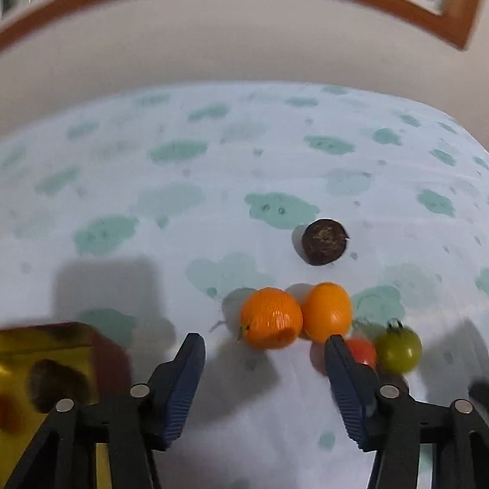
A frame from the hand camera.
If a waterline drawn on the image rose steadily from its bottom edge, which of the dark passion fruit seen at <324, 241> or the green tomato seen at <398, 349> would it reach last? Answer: the dark passion fruit
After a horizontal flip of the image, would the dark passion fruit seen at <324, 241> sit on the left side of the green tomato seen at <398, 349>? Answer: no
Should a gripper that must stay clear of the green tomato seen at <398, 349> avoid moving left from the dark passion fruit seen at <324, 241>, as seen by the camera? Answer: no
